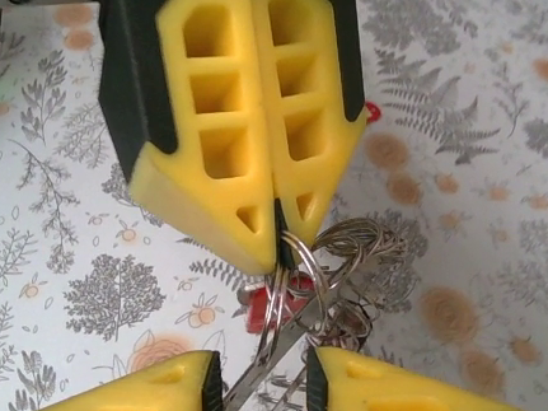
1. In the actual world, the spot at 240,318 is how far from the spot at 535,148?
1: 22.3 inches 2: 12.4 inches
2
2. What's the range from the camera to the spot at 129,135?
1: 29.3 inches 2: 7.9 inches 3: 15.2 inches 4: 4.1 inches
4
3. Quick one: depth of the spot at 150,339?
1: 5.9 inches 2: 12.3 inches
2
4. For this image, is the spot at 178,262 less than 10 inches away from the camera?
1: Yes 2: No
2
5. what is distance of the spot at 445,292 to the camera
1: 3.3 inches 2: 29.2 inches 3: 14.2 inches 4: 6.9 inches
3
6. The spot at 535,148 is less than 11 inches from camera, true?
1: No 2: Yes
1
7. For this image, is the spot at 240,318 less than 5 inches away from the camera?
1: Yes 2: No
2
